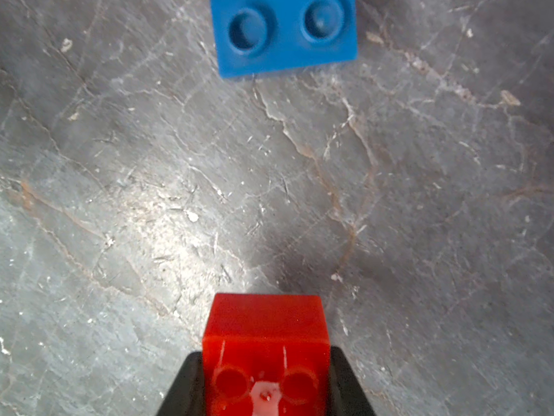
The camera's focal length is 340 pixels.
Compute the depth of the red brick located at (265, 324) in camera coordinates. (in mm) No need to be exact. 90
Need depth of the point at (485, 155) from the camera. (in mm) No need to be exact. 115
depth from camera for the point at (477, 258)
(in mm) No need to be exact. 124
Using depth, how far is the point at (18, 407) from the red brick located at (265, 324), in mm? No need to be exact. 140
